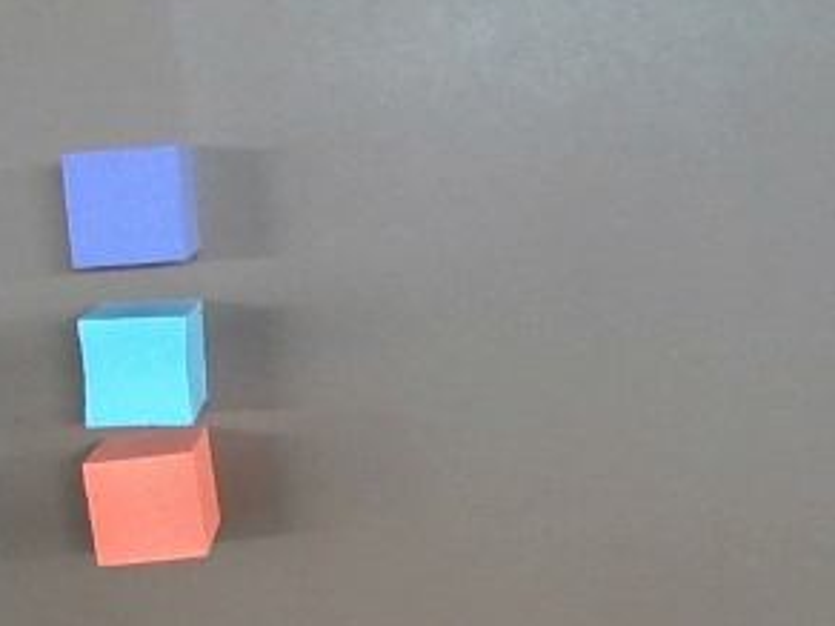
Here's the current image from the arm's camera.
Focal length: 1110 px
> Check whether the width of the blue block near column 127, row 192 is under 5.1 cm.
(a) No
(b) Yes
(a)
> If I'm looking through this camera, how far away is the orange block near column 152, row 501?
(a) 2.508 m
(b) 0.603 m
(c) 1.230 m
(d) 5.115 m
(b)
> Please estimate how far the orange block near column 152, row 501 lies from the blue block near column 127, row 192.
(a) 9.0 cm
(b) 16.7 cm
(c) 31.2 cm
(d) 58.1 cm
(b)
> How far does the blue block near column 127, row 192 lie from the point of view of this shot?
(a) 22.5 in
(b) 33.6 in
(a)
